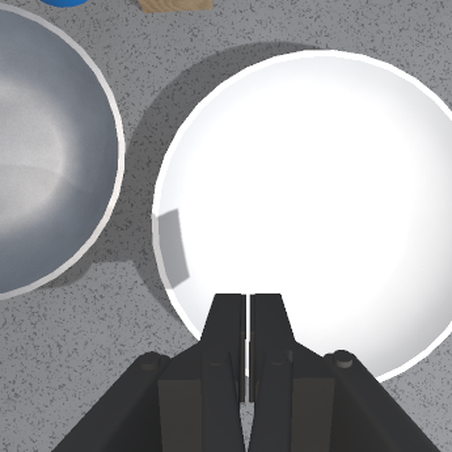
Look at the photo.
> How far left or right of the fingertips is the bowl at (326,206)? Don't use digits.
four centimetres to the right
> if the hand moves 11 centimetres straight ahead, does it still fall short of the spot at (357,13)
yep
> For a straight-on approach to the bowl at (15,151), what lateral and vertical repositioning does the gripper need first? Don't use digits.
thirteen centimetres to the left, four centimetres up
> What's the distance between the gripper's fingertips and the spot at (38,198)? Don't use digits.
fifteen centimetres
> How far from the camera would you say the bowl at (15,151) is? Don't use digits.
twenty-two centimetres
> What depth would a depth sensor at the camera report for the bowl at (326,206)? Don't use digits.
twenty-three centimetres
